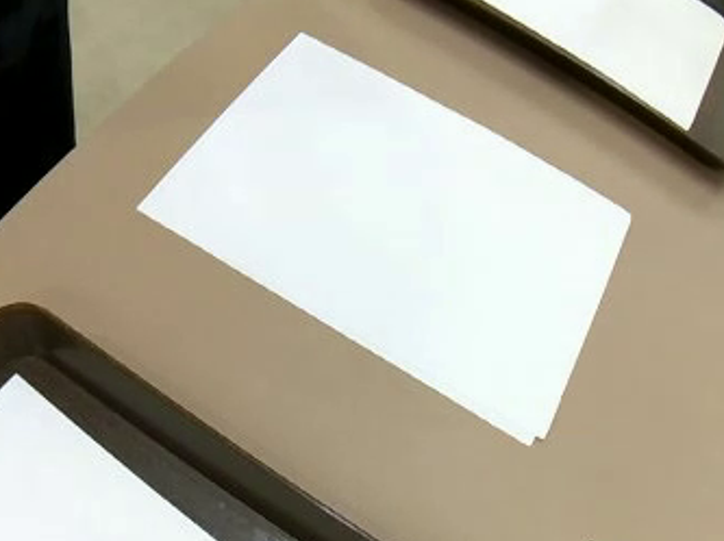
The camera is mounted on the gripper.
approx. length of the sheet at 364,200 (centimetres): 29.8
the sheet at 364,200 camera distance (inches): 21.0
